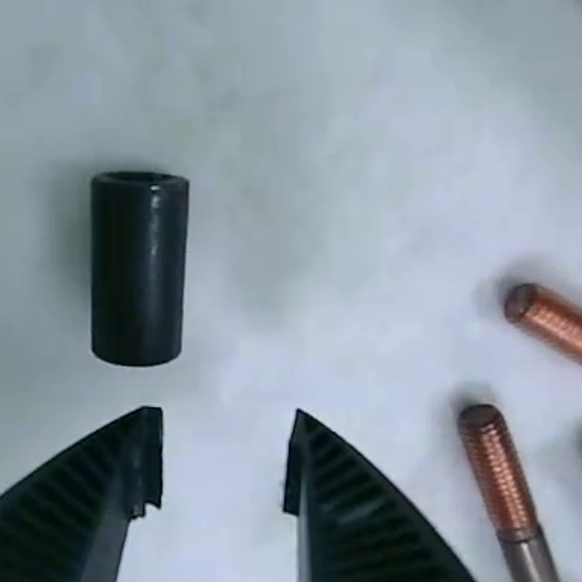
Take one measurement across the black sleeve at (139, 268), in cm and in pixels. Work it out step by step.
Real size ~ 1.7 cm
Opposite edges: (91, 268), (184, 268)
Apparent size = 184 - 91 = 93 px
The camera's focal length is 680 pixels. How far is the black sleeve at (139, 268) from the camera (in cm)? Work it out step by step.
Depth = focal length * real size / apparent size = 680 * 1.7 / 93 = 12.4 cm
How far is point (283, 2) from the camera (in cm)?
12.2
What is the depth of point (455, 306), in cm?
14.0
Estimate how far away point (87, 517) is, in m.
0.102
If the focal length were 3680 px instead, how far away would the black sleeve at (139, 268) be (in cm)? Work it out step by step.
Depth = focal length * real size / apparent size = 3680 * 1.7 / 93 = 67.3 cm
